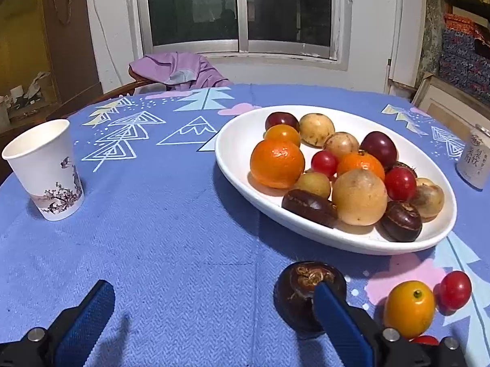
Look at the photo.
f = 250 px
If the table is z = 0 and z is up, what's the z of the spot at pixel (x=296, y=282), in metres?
Its height is 0.020m.
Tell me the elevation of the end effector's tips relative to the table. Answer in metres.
The drop is 0.028m.
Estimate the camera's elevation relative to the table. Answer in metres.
The camera is at 0.142m.
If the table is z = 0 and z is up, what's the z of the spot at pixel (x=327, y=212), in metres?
It's 0.039m up.
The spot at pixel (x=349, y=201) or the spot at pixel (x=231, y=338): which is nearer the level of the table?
The spot at pixel (x=231, y=338) is lower.
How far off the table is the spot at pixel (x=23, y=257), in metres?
Its height is 0.000m.
